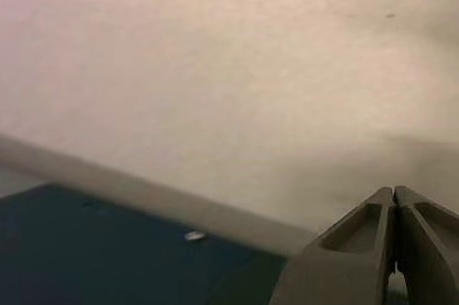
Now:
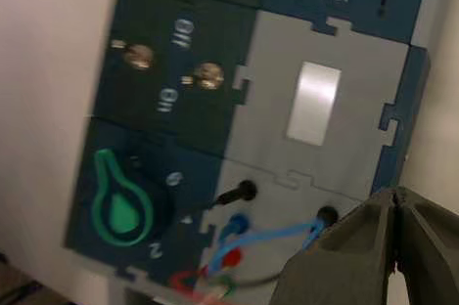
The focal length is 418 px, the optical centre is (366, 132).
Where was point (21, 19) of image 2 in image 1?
out of view
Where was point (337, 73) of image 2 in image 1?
out of view
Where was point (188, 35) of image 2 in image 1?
out of view
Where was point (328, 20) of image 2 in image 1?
out of view
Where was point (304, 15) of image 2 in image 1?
out of view
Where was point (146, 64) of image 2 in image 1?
out of view
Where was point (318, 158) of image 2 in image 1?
out of view
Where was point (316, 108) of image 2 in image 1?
out of view
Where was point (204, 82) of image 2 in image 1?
out of view
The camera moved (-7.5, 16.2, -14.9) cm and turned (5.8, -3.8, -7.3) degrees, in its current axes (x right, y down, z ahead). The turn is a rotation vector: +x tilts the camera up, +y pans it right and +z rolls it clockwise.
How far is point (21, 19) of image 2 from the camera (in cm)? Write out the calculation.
Same point in image 1: out of view, so can't triangulate
Estimated depth ~ 41.0 cm
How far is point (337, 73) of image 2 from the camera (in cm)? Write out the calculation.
Same point in image 1: out of view, so can't triangulate
Estimated depth ~ 25.9 cm
